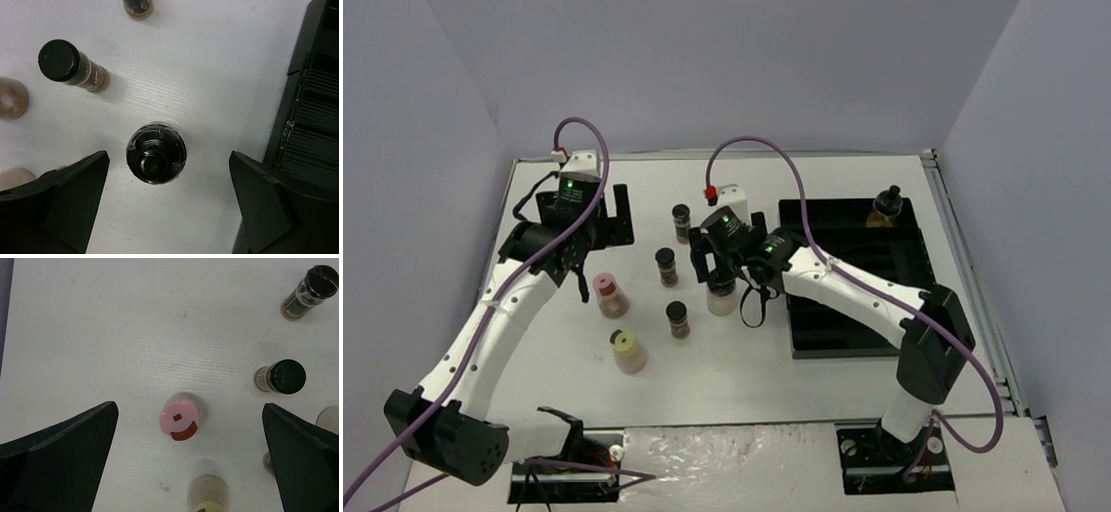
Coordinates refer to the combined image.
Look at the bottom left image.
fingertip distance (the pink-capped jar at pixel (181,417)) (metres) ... 0.135
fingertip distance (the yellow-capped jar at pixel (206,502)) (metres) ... 0.208
